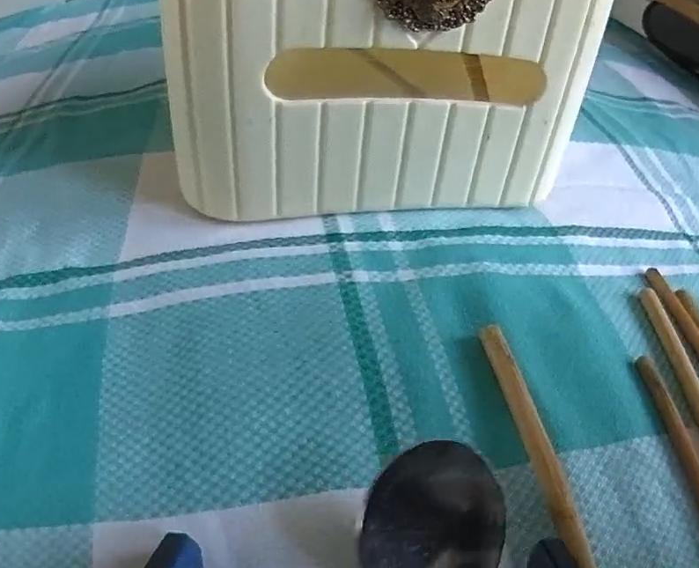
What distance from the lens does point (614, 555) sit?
115mm

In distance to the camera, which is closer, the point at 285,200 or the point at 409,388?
the point at 409,388

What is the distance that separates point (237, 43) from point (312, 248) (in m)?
0.08

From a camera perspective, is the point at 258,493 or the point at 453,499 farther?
the point at 258,493

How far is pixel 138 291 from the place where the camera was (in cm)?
17.3

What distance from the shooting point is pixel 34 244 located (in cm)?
19.2

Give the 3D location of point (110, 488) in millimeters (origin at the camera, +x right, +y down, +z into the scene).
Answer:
(-61, 49, 121)

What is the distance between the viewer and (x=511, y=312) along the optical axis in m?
0.18

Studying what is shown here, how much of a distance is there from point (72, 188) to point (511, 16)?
19.0 centimetres

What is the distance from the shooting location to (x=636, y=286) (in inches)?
7.69

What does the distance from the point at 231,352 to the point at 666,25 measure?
60.4 cm

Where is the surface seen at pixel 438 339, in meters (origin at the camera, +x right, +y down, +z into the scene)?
(0.027, 0.017, 0.165)

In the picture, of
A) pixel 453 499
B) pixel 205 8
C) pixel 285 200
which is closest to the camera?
pixel 453 499

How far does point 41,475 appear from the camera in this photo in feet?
0.40

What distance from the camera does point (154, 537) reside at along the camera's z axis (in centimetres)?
11.3

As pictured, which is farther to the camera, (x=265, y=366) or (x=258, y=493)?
(x=265, y=366)

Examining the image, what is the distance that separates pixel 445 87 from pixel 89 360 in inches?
5.75

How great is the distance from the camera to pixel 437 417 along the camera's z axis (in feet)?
0.47

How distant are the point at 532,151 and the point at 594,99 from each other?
0.19 m

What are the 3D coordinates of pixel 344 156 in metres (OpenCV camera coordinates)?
(-0.002, -0.046, 0.192)

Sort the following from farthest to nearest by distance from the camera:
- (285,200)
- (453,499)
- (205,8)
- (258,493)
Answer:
(285,200), (205,8), (258,493), (453,499)

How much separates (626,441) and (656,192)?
6.68 inches

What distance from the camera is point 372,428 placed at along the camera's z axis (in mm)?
140
